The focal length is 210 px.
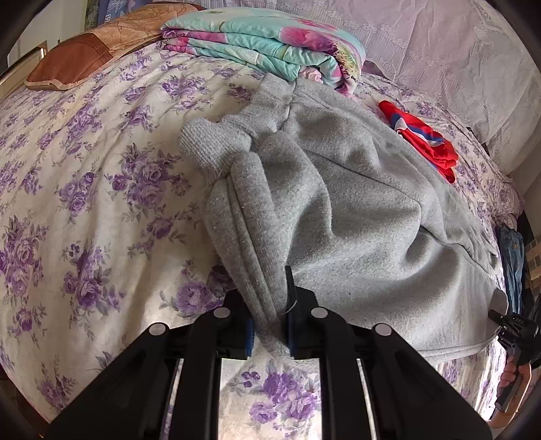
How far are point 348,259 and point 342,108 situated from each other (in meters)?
0.237

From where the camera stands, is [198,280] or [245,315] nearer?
[245,315]

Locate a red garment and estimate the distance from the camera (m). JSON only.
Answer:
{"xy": [422, 138], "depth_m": 0.370}

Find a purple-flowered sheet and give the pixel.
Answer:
(85,210)

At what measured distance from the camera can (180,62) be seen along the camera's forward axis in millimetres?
268

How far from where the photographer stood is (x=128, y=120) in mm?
173

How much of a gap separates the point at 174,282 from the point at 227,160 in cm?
8.2

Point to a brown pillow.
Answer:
(70, 64)

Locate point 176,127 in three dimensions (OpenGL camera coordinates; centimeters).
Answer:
(-9.8, 10.1, -18.9)

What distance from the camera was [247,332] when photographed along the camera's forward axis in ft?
0.237

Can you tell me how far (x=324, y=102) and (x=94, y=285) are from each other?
13.09 inches

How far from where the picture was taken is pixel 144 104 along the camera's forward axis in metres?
0.191

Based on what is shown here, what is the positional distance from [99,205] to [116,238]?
3.4cm

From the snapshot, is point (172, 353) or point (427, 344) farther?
point (427, 344)

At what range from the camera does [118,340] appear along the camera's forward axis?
0.280 ft

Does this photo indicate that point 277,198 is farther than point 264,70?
No

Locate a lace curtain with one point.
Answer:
[439,43]

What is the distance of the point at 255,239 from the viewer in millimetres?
93

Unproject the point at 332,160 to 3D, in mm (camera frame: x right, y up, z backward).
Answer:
(58, 56, -179)

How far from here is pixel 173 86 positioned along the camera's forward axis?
223 mm

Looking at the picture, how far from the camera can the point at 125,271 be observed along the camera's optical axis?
11.2 centimetres
